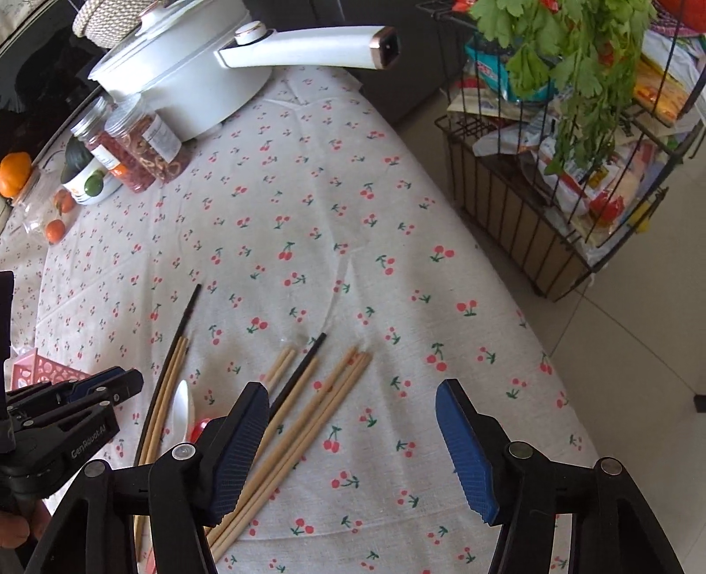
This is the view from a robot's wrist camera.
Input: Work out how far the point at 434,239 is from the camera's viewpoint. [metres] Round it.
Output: 0.24 m
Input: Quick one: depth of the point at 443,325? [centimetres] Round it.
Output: 21 cm
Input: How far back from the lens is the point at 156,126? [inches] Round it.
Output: 12 in
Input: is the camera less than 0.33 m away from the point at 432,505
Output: yes
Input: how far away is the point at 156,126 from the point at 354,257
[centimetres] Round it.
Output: 29 cm
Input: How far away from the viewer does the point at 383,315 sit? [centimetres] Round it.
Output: 22 cm
